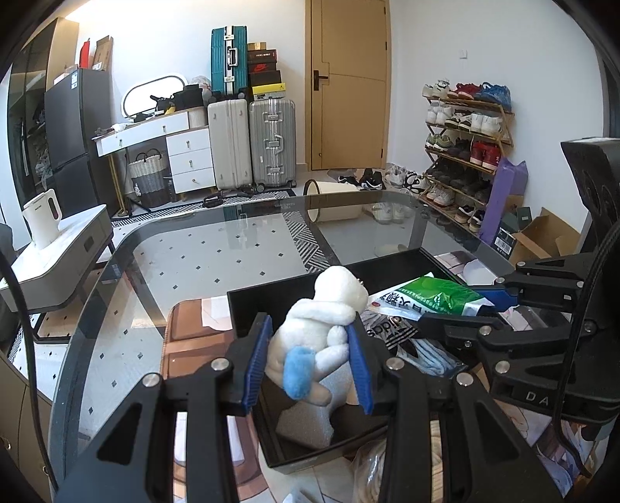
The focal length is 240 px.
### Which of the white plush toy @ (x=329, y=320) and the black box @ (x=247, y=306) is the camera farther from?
The black box.

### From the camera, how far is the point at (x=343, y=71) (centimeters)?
178.2 cm.

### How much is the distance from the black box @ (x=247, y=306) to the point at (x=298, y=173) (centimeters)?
227.0 cm.

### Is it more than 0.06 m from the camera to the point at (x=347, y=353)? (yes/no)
Yes.

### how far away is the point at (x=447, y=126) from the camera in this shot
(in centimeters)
122.9 cm.

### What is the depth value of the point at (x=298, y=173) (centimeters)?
226.1 cm.

